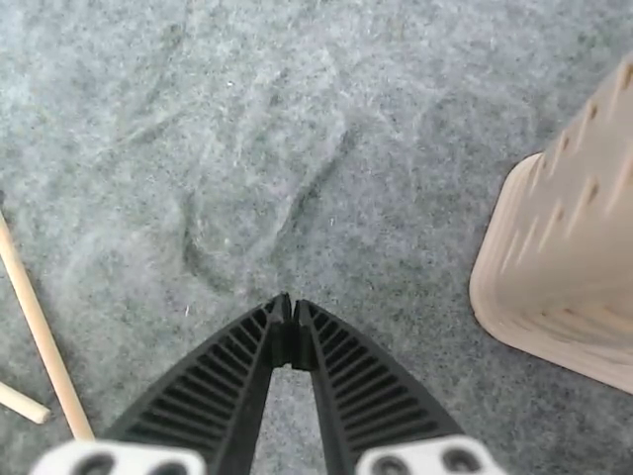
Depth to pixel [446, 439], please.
I'd say 7.8 centimetres.
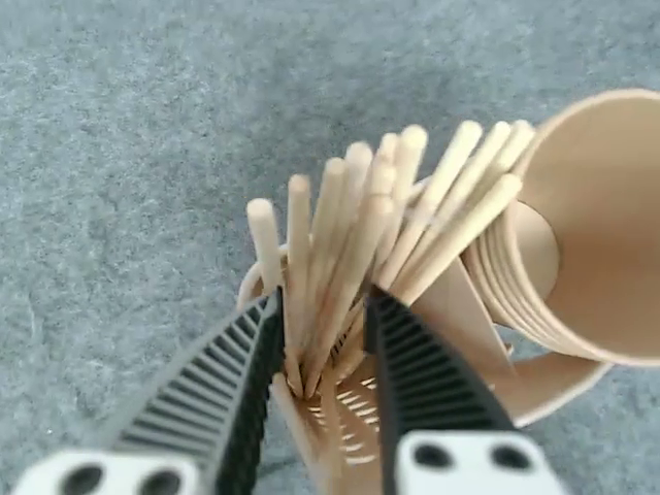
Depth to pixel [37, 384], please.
I'd say 26.4 centimetres.
